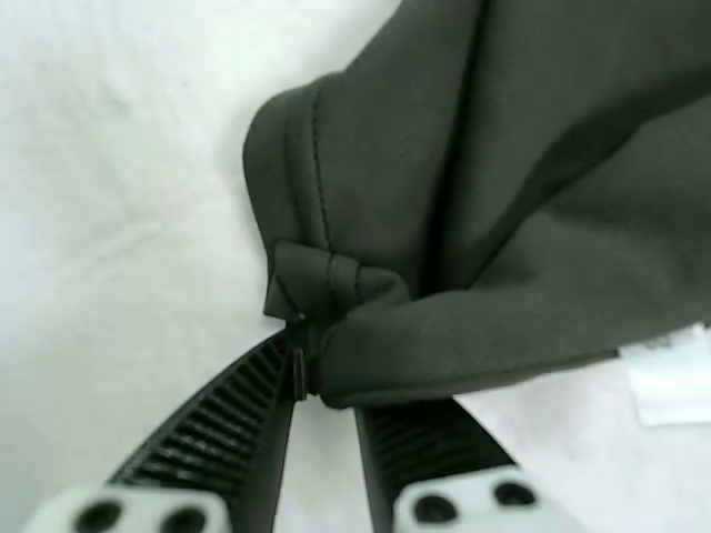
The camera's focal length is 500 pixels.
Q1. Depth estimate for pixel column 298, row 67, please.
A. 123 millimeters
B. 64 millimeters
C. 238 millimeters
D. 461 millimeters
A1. A

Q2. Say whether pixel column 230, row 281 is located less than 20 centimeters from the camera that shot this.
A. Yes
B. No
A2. A

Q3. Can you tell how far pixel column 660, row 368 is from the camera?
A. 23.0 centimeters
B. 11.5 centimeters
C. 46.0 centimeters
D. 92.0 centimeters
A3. B

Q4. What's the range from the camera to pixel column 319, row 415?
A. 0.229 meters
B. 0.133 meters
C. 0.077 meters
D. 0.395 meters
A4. B

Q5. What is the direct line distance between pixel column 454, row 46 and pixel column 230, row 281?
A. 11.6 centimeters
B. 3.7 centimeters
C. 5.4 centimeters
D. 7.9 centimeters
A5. D

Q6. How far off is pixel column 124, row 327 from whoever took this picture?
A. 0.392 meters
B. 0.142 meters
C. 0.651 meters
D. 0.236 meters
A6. B

